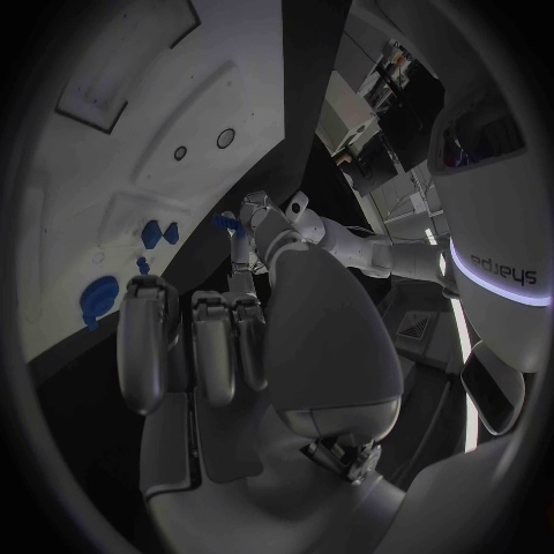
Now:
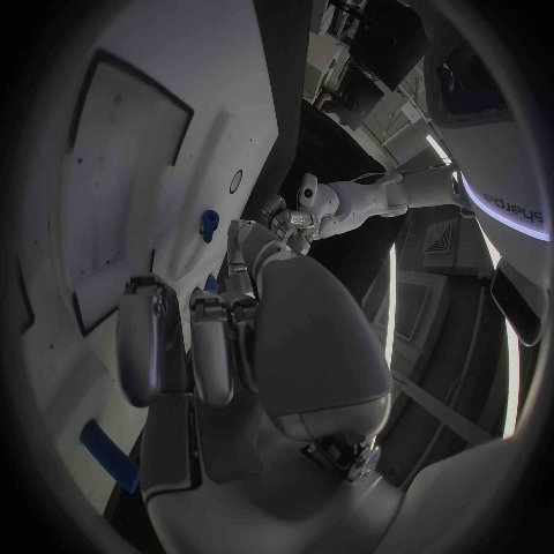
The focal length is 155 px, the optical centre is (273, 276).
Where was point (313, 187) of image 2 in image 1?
[301, 204]
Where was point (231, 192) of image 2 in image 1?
[218, 146]
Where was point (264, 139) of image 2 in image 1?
[267, 127]
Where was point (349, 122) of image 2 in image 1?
[359, 188]
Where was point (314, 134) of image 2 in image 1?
[324, 182]
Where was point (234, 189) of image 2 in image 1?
[223, 146]
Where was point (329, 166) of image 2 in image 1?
[329, 217]
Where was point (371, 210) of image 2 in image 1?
[353, 259]
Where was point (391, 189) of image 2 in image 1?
[379, 249]
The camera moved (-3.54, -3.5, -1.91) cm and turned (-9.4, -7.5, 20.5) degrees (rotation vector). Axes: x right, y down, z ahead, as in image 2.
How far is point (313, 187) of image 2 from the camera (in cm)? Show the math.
Match in image 1: (301, 204)
Lens distortion: too large to triangulate
Depth by eye ~ 26.4 cm
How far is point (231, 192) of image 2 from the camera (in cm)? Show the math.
Match in image 1: (218, 146)
Lens distortion: too large to triangulate
Depth by eye ~ 14.4 cm
